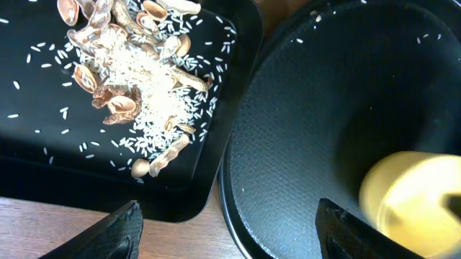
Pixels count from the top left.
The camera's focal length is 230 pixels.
From the fingertips, the distance to the small yellow bowl near column 410, row 183 comes to 25.1 cm.
The arm's lateral step to align the jaws with the shallow black rectangular tray near column 79, row 183 is 12.8 cm to the left.
